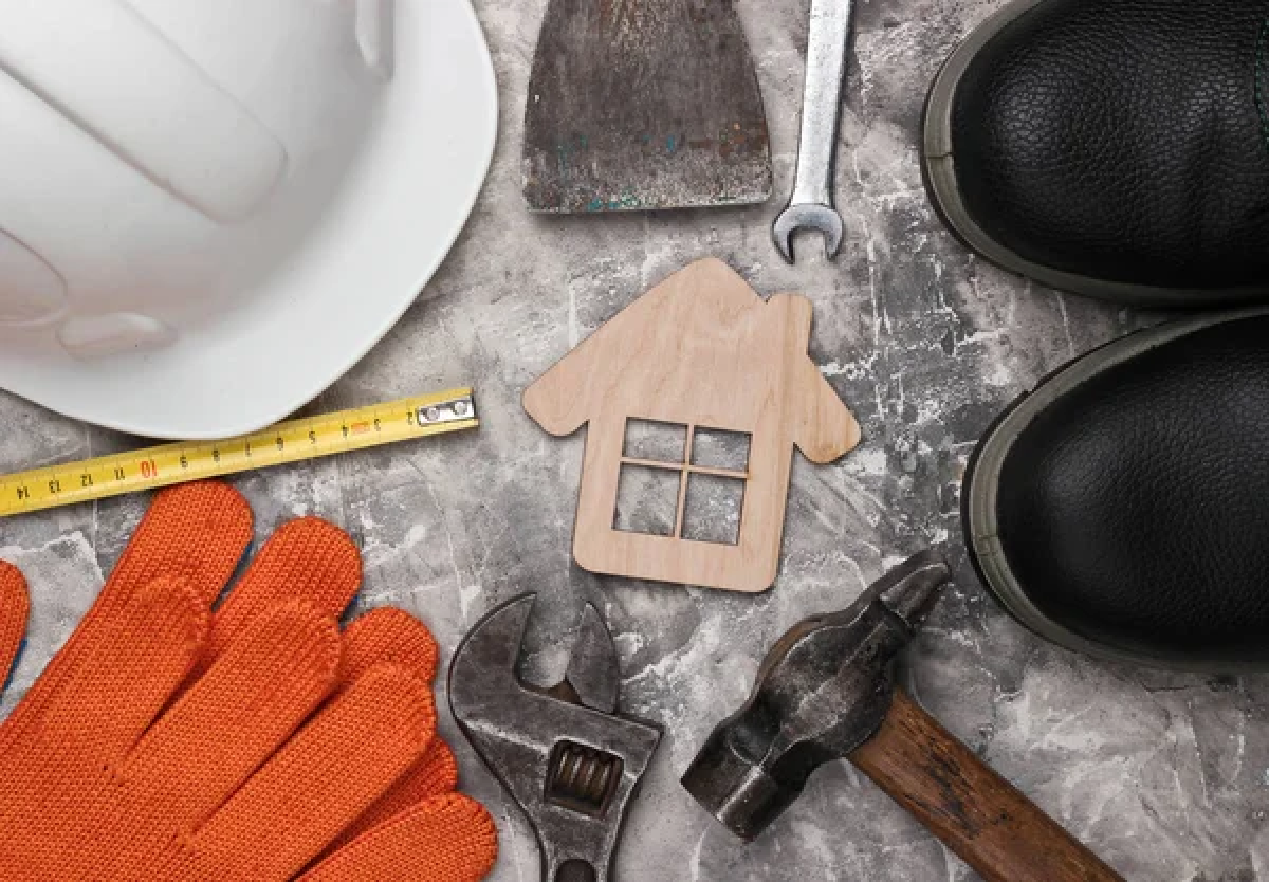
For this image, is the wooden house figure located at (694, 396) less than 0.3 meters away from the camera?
no
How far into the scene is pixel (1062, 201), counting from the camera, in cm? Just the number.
55.5
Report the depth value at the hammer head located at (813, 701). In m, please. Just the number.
0.554
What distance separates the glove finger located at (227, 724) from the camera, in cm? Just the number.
57.8
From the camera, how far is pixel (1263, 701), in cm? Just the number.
59.8
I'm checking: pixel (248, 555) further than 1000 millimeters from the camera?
no
